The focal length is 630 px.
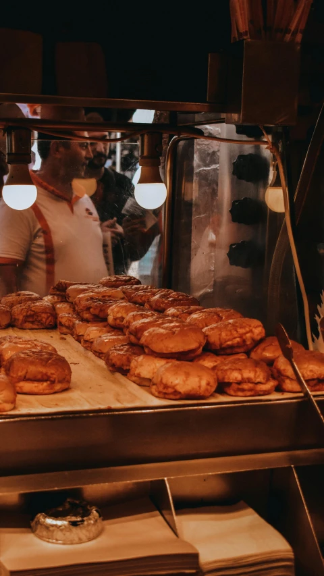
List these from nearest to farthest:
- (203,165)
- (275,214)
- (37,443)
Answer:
(37,443)
(275,214)
(203,165)

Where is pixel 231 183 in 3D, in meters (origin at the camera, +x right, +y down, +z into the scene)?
(0.59, -0.89, 5.30)

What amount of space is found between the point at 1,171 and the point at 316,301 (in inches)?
126

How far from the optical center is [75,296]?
3865mm

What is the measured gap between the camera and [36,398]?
88.7 inches

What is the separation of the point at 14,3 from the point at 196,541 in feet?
6.78

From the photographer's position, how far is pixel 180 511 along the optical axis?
245 centimetres

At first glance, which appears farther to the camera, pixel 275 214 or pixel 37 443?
pixel 275 214

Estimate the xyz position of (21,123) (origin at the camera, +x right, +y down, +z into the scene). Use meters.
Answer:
(-0.61, -0.71, 2.72)

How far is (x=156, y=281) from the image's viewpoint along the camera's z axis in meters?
5.70

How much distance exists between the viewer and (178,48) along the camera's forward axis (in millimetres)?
2521

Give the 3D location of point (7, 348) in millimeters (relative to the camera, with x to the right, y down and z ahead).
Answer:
(-649, 255, 2623)

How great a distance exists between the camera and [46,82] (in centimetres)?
232

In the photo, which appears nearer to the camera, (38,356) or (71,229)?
(38,356)

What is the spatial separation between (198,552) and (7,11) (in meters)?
2.02

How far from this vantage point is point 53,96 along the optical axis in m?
2.32

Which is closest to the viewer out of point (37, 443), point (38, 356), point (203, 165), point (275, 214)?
point (37, 443)

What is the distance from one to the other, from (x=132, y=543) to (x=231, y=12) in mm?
2050

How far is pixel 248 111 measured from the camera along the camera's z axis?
248 centimetres

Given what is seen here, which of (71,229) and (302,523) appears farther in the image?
(71,229)

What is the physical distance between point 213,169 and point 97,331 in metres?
2.77

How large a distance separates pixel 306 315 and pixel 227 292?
231 centimetres

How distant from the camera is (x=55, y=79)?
233 centimetres
